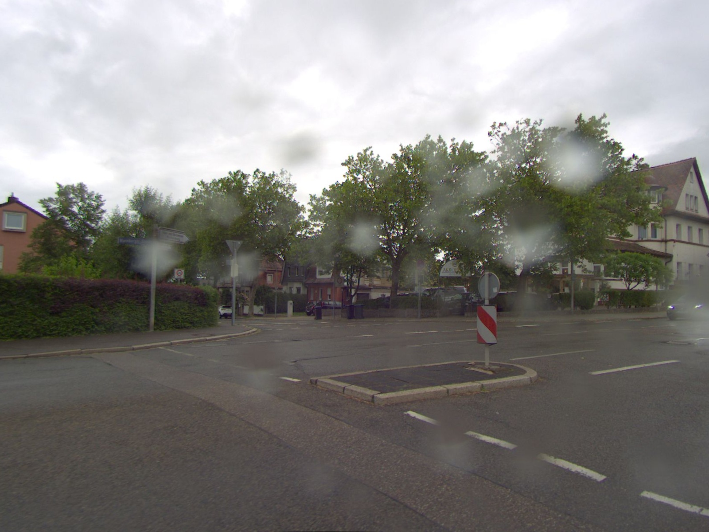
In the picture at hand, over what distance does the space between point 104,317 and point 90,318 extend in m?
0.38

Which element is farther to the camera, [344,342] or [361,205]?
[361,205]

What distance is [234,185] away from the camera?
4955 centimetres

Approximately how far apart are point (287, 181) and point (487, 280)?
2967cm

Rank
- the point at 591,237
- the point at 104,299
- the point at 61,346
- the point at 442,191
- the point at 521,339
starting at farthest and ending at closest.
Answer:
the point at 442,191
the point at 591,237
the point at 104,299
the point at 61,346
the point at 521,339

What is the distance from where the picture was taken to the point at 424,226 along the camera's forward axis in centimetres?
2863

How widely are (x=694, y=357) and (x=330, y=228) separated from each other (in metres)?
22.0

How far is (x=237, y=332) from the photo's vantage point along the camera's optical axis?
15.6m

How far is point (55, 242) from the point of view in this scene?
30633 mm

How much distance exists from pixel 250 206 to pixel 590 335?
3609 centimetres

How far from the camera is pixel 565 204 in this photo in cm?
2213

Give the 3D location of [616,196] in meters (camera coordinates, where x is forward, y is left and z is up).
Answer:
(25.78, -14.88, 3.82)

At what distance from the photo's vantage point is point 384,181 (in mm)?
30951

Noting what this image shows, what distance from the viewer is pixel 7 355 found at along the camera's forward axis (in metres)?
11.5

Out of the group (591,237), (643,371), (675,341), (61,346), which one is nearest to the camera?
(643,371)

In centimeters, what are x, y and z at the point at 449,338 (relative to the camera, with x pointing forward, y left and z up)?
(718, -153, -113)

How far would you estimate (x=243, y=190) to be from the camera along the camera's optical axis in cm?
4433

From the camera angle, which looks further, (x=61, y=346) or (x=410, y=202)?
(x=410, y=202)

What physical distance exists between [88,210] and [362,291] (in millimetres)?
26165

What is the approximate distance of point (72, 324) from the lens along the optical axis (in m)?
12.5

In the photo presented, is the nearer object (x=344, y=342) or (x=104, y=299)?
(x=344, y=342)

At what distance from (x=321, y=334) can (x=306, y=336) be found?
2.68ft

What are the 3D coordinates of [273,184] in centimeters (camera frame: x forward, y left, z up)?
(4835, 909, 875)
